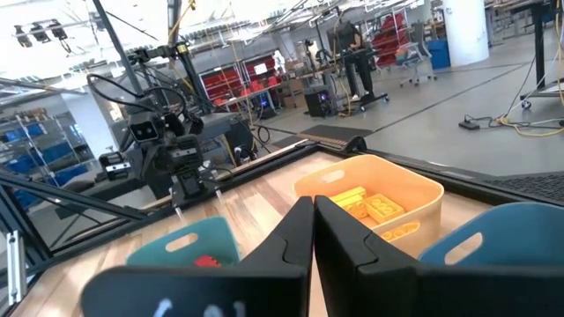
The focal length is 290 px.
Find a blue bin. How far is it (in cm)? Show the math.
Location: (437, 45)
Opposite edges: (436, 39), (442, 68)
Apparent size = √((442 − 436)² + (68 − 39)²) = 30 px
True size ≈ 53.8 cm
Depth = focal length × true size / apparent size = 290 × 53.8 / 30 = 520.1 cm
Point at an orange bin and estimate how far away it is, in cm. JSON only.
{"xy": [410, 230], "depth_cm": 30.8}
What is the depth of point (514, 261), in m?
0.260
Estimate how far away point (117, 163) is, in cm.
55.2
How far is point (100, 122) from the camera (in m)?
4.561
